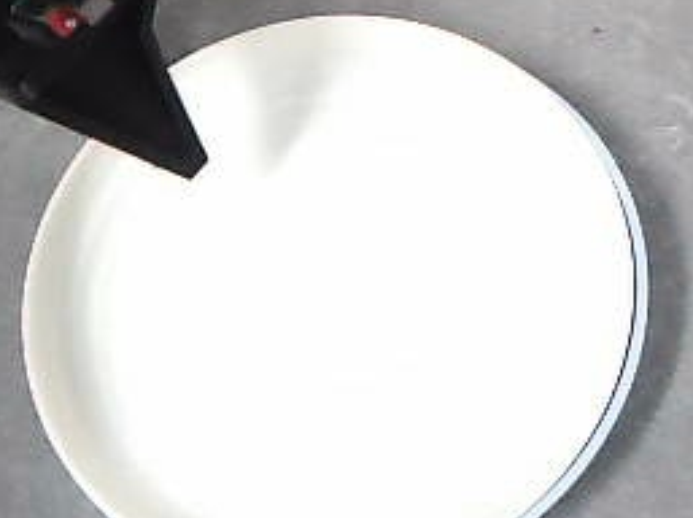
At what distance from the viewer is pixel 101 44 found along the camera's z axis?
36.2cm

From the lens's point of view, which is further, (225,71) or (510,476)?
(225,71)

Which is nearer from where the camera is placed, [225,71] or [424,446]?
[424,446]

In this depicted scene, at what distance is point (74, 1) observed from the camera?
1.134 ft

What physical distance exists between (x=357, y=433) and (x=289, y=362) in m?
0.035

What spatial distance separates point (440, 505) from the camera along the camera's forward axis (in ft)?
1.287

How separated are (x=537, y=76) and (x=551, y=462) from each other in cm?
15.3

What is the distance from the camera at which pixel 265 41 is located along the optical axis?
1.497 ft

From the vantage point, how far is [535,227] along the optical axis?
0.423 metres

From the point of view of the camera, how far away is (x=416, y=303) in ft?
1.400

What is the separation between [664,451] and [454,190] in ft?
0.390

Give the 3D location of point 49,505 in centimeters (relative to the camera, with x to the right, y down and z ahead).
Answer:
(-10.3, 8.6, 42.8)

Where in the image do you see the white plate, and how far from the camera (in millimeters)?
[335,314], 431 millimeters

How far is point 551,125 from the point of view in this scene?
41.8 cm

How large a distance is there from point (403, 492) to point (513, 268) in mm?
86

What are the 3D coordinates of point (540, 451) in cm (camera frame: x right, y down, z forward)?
(6.1, 6.0, 38.2)

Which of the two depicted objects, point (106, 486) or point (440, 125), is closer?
point (106, 486)

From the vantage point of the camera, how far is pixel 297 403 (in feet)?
1.376
